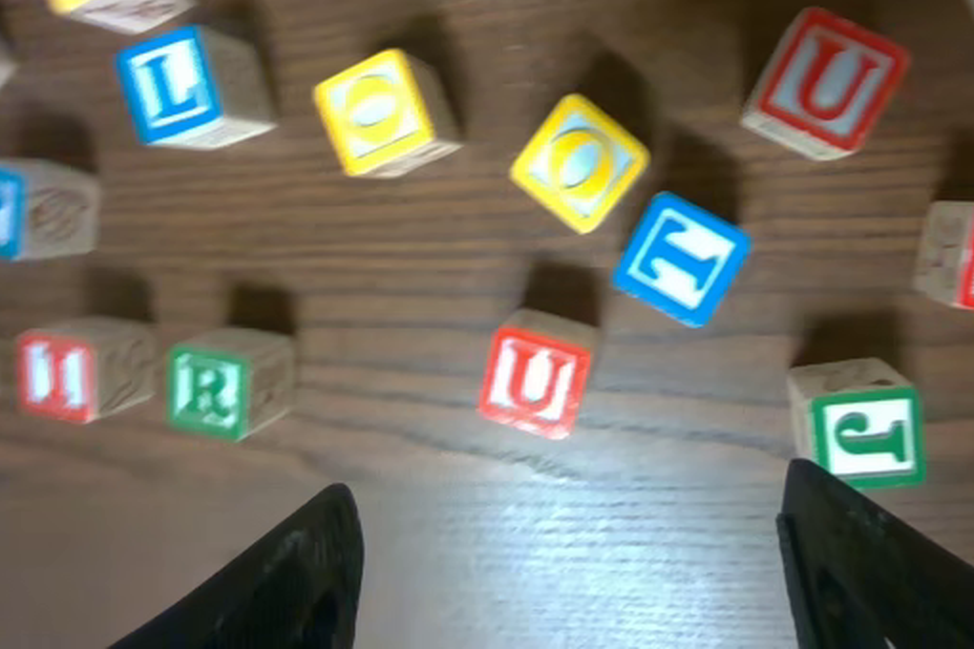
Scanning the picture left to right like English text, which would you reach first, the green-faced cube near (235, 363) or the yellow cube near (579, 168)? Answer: the green-faced cube
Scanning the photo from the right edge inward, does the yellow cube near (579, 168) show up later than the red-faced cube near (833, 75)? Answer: yes
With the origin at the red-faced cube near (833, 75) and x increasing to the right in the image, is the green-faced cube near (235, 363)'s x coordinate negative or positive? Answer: negative
